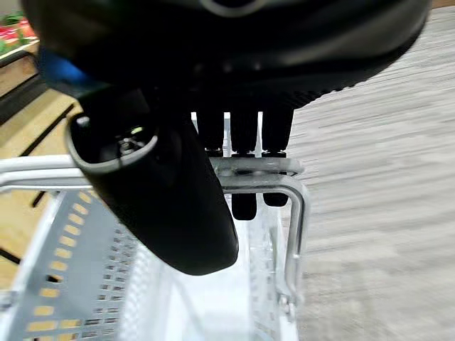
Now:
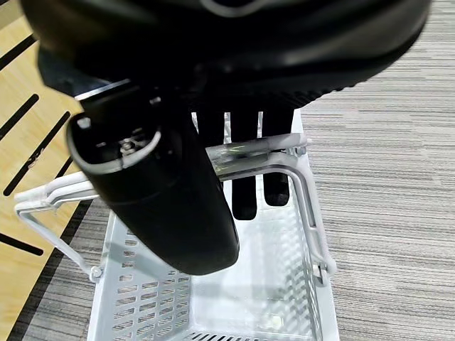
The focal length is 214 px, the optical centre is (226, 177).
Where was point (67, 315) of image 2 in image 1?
out of view
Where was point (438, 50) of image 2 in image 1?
hidden
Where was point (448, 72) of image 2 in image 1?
[371, 89]
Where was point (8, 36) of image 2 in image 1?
[37, 118]
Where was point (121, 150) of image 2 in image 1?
on the gripper
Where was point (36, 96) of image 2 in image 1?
hidden
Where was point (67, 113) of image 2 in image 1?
hidden
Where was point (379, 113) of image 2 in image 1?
[328, 128]
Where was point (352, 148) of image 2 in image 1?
[315, 157]
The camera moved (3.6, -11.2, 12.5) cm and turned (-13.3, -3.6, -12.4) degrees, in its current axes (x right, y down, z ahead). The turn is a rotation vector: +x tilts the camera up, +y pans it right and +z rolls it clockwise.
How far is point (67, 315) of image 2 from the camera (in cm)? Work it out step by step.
In image 1: out of view, so can't triangulate
Depth by eye ≈ 60.1 cm
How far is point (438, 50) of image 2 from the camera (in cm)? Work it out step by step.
In image 1: hidden, so can't triangulate
Depth by eye ≈ 110.5 cm
